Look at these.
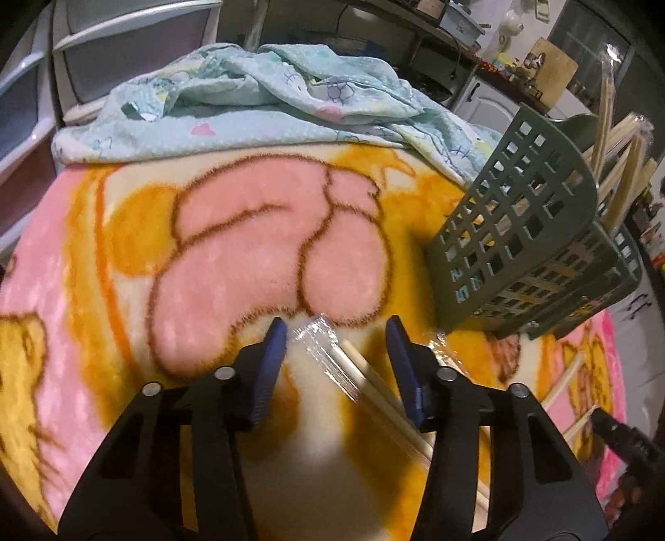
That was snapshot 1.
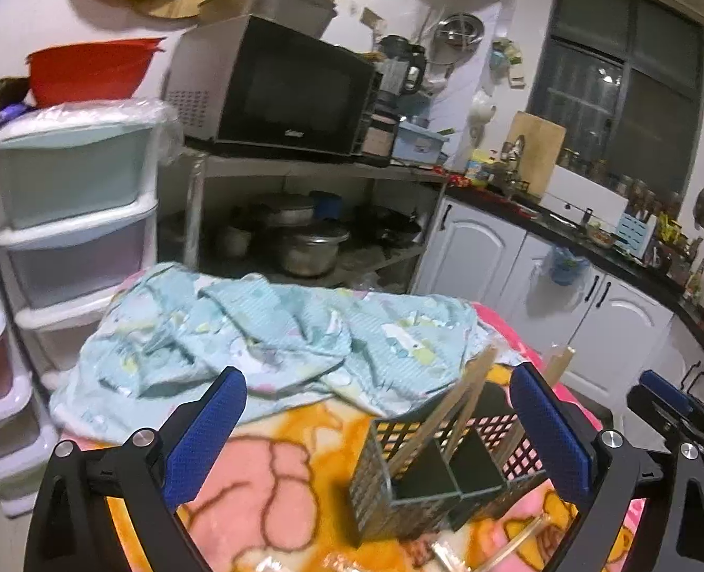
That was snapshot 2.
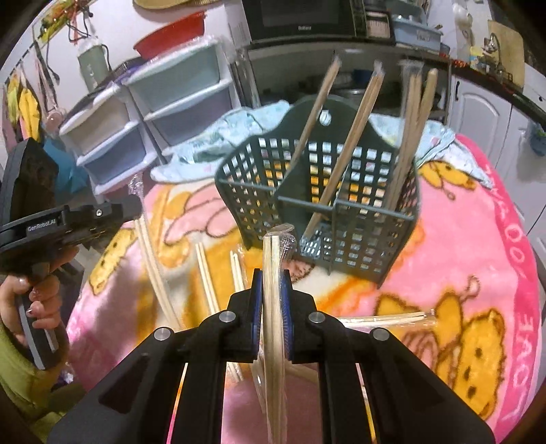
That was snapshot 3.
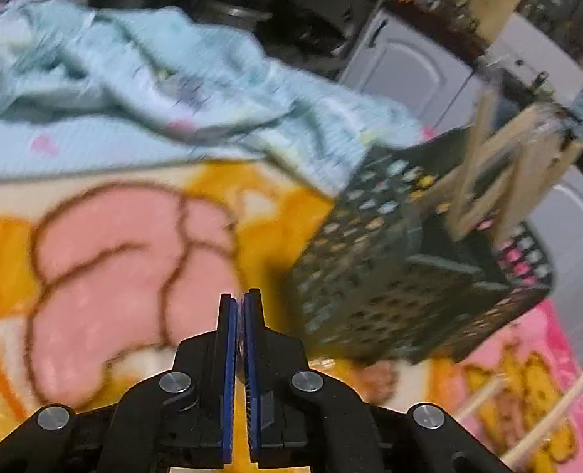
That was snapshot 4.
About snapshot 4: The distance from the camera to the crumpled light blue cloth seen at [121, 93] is 10.9 inches.
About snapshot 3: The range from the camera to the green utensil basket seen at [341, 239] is 6.9 inches.
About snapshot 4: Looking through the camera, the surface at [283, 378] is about 3.2 inches away.
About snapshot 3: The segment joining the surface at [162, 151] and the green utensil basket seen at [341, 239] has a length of 30.4 inches.
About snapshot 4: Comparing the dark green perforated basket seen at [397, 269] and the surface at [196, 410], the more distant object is the dark green perforated basket seen at [397, 269].
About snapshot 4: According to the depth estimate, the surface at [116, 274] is 8.3 inches from the camera.
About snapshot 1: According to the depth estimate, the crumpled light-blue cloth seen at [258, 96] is 8.0 inches from the camera.
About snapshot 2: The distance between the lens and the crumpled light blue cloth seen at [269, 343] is 15.7 inches.
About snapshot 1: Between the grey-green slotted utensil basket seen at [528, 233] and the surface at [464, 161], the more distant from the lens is the surface at [464, 161].
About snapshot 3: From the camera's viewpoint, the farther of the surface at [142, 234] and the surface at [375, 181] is the surface at [375, 181].
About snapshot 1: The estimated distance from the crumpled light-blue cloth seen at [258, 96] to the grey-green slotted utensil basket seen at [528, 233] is 9.6 inches.
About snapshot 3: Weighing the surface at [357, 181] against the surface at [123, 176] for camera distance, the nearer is the surface at [357, 181].
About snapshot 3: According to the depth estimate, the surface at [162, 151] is 27.6 inches from the camera.
